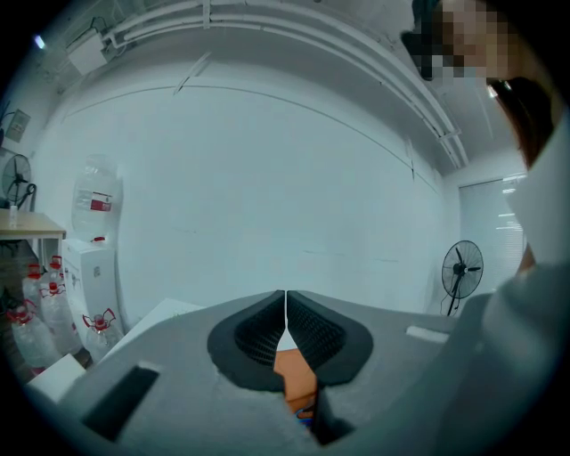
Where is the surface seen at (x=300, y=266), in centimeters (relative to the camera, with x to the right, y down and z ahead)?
(9.2, 25.9, 82.3)

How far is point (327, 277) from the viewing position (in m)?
0.867

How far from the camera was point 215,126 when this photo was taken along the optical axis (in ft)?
2.341

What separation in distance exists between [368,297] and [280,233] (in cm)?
93.8

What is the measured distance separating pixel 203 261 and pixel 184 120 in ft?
3.164

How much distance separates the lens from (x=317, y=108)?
0.908m

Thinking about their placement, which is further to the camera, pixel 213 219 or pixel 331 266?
pixel 331 266

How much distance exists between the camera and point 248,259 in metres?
0.749

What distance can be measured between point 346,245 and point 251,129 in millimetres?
1040

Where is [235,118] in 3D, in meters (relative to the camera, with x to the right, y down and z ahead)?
(-0.345, -0.732, 0.747)

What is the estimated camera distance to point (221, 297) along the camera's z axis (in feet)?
2.295

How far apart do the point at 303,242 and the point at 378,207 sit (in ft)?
2.477

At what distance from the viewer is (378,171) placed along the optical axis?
1032 millimetres

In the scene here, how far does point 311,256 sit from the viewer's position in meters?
0.843

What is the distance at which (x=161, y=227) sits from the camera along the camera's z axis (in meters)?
0.628

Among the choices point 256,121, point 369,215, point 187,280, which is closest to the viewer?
point 187,280

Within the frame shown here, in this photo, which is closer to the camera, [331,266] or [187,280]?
[187,280]
